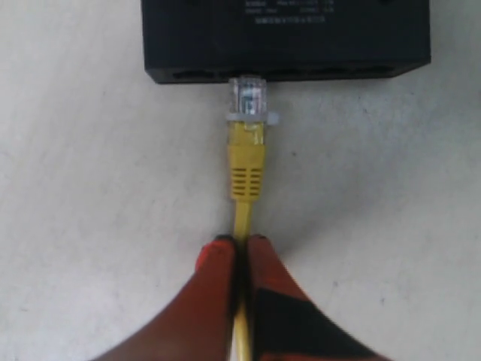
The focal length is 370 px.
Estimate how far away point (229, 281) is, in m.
0.087
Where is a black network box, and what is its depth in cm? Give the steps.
Location: (198, 40)
Edge pixels: (143, 41), (429, 41)
Size in the image = 429 - 143 = 286 px
Physical size ≈ 8.0 cm
Depth = focal length * physical size / size in the image = 370 * 8.0 / 286 = 10.3 cm
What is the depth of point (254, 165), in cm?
11.4
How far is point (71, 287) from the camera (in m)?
0.124
